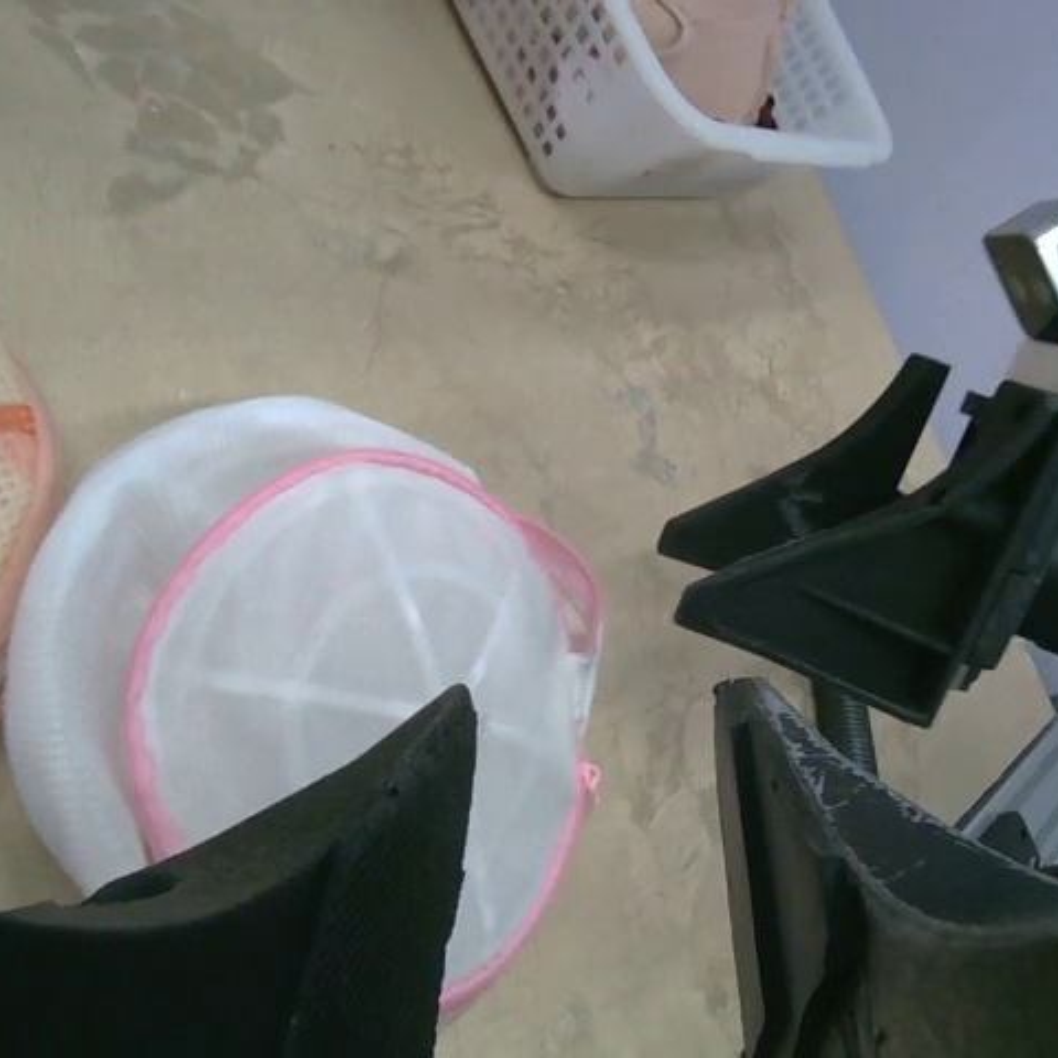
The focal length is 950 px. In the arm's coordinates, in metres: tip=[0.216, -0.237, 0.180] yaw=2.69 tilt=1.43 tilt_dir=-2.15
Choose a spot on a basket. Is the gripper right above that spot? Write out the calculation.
Basket: at (622, 142)
Where the gripper would land: (185, 873)
Gap right in the picture ~ 0.088 m
Gap up in the picture ~ 0.327 m
Picture right, in the arm's axes = (cos(yaw), sin(yaw)) = (cos(2.69), sin(2.69)) = (-0.900, 0.436)
Picture up, in the arm's axes = (-sin(yaw), cos(yaw)) = (-0.436, -0.900)
Move = gap right * picture right + gap up * picture up = 0.088 * (-0.900, 0.436) + 0.327 * (-0.436, -0.900) = (-0.222, -0.256) m
Target = tip + move = (0.216, -0.237) + (-0.222, -0.256) = (-0.006, -0.493) m
Length of the move = sqrt((-0.222)**2 + (-0.256)**2) = 0.339 m
Lined up (within 0.02 m)? 0.339 >= 0.02, so no
